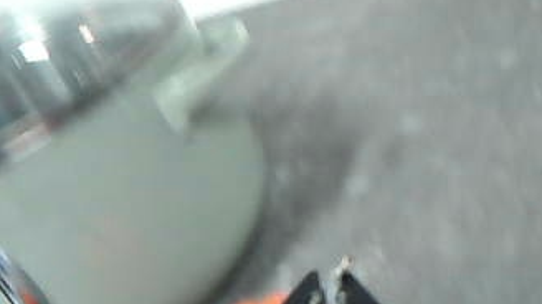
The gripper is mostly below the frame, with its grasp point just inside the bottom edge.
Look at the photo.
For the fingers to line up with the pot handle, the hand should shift 0.066 m left.
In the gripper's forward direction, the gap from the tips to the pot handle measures 0.226 m.
